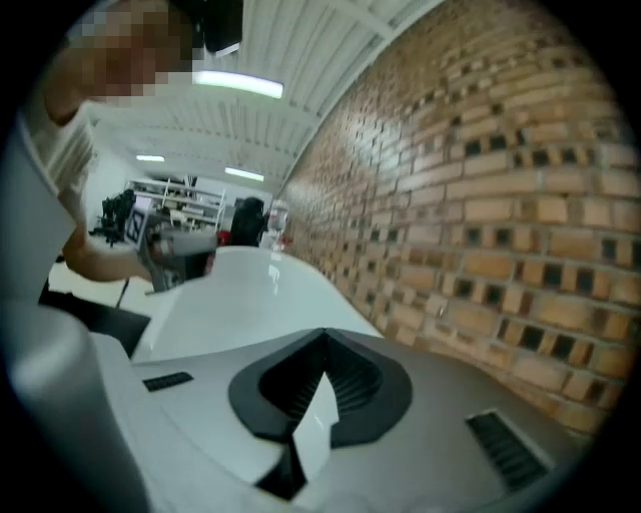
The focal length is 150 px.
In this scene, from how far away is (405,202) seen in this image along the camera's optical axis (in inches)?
18.53

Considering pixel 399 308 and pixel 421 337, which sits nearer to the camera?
pixel 421 337

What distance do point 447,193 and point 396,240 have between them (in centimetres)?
21.9

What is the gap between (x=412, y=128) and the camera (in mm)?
440

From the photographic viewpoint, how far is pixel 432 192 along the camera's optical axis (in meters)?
0.38

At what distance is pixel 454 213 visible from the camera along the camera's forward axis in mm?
315

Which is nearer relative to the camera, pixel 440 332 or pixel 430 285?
pixel 440 332

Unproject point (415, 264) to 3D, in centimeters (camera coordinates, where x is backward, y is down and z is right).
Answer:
(-41.1, 2.8, 28.0)

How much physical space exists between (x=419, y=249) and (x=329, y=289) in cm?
49.2

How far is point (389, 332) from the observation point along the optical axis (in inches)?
17.56

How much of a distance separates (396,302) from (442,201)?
335 mm

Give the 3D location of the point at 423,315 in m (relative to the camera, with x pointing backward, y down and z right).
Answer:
(-0.358, 0.168, 0.282)

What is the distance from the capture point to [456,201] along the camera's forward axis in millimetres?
310

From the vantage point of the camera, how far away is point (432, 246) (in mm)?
368

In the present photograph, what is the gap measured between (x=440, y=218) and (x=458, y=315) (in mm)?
257

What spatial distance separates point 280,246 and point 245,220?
466mm

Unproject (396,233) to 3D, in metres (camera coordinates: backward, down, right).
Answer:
(-0.495, -0.073, 0.260)

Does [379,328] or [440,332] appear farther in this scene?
[379,328]

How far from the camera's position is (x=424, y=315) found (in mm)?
354

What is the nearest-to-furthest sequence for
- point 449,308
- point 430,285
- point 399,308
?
point 449,308
point 430,285
point 399,308

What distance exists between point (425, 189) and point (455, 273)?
26.9 cm

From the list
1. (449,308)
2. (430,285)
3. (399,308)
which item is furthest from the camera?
(399,308)

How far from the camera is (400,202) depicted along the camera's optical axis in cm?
49.1
